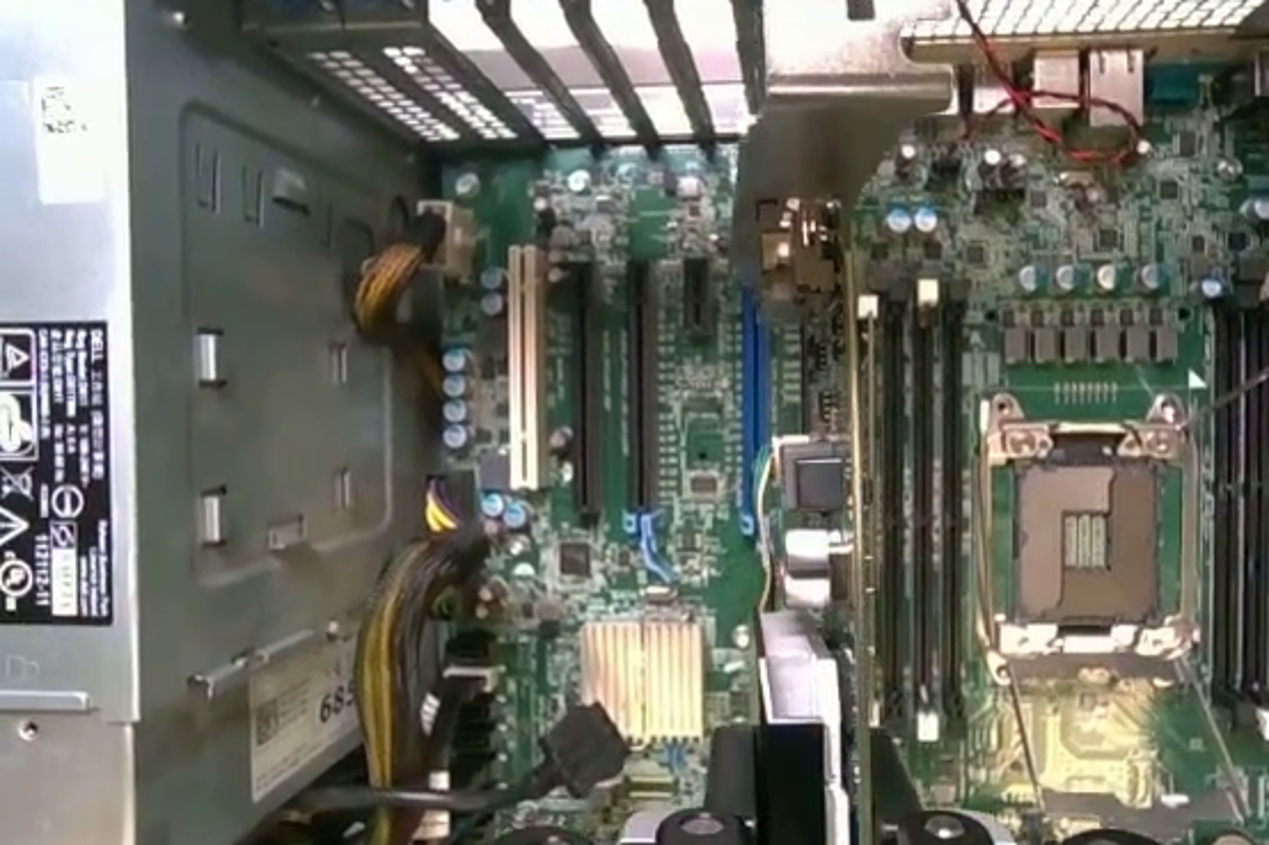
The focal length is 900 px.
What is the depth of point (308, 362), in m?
0.257
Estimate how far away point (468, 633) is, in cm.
33.3
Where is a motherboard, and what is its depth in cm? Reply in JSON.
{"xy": [1091, 378], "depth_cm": 31.5}
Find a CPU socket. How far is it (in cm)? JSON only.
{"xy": [1086, 569], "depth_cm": 31.5}
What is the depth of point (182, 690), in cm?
20.2
